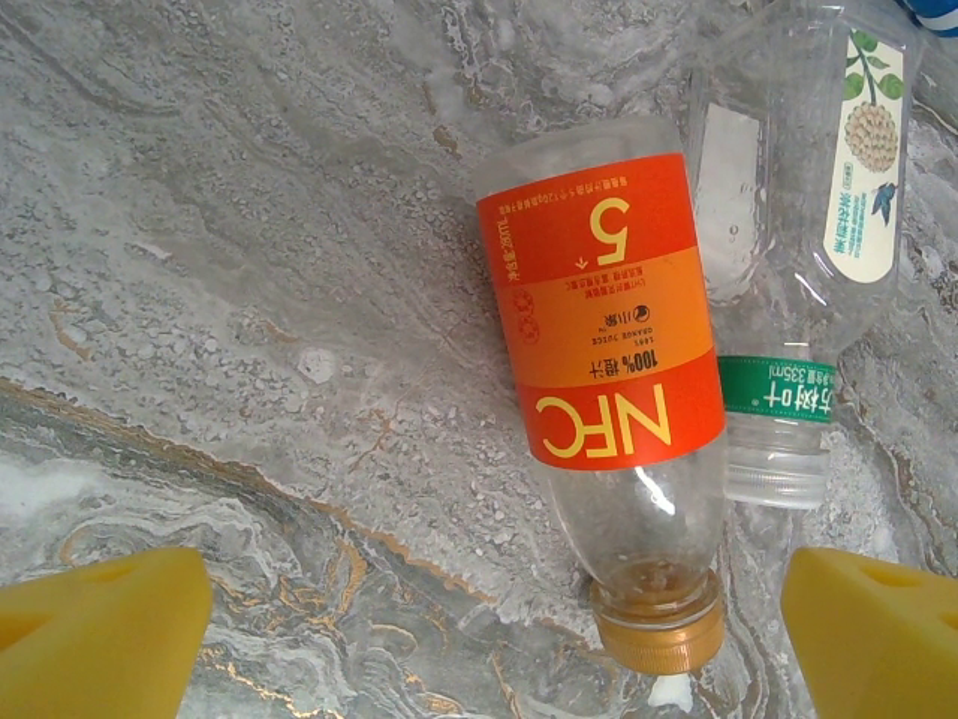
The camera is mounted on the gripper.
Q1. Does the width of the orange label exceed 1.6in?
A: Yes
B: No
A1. A: Yes

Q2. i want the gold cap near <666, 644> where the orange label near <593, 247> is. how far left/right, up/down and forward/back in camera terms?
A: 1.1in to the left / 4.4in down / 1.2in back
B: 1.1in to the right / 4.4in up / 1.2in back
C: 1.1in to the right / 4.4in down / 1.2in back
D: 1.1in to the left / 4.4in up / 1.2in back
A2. D: 1.1in to the left / 4.4in up / 1.2in back

